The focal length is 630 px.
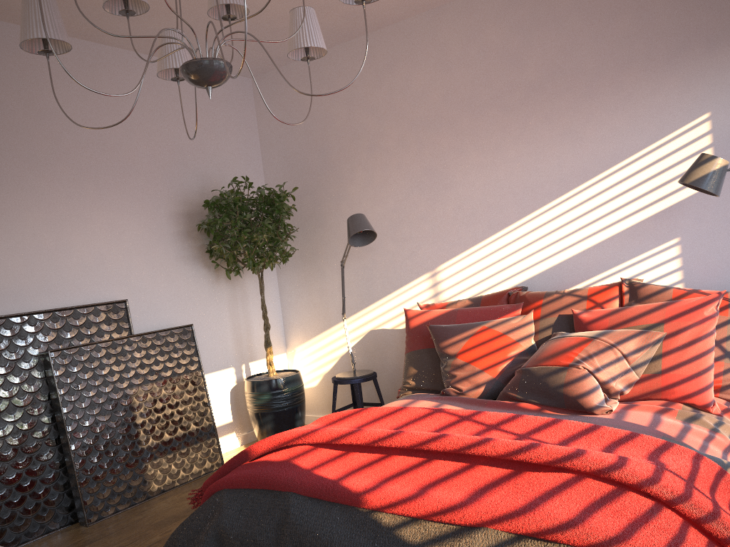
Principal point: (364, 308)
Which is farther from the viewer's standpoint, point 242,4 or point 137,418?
point 137,418

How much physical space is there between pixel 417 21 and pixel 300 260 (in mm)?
1991

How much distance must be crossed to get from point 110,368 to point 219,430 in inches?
44.8

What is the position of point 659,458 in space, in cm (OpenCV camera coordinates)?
(96, 49, 207)

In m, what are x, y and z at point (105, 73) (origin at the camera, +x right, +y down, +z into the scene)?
(-1.70, -1.54, 4.14)

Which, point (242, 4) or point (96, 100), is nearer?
point (242, 4)

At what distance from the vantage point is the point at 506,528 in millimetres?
1866

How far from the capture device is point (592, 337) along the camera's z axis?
118 inches

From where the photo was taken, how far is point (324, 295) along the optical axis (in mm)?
5048

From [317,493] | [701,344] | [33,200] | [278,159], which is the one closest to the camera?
[317,493]

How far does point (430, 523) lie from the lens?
203 centimetres

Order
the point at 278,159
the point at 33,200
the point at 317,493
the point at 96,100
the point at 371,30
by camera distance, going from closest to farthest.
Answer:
the point at 317,493 → the point at 33,200 → the point at 96,100 → the point at 371,30 → the point at 278,159

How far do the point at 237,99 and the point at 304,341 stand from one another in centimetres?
203

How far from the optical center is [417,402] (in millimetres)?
3223

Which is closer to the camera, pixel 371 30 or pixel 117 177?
pixel 117 177

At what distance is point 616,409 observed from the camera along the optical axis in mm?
2787

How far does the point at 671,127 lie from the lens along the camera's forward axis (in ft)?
11.4

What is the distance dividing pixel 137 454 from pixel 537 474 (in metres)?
2.71

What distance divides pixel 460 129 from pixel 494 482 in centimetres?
275

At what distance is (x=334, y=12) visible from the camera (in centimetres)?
406

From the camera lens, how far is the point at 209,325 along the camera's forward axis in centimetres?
471

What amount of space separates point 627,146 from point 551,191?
50 centimetres

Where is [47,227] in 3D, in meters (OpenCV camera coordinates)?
(-1.89, -0.48, 3.76)
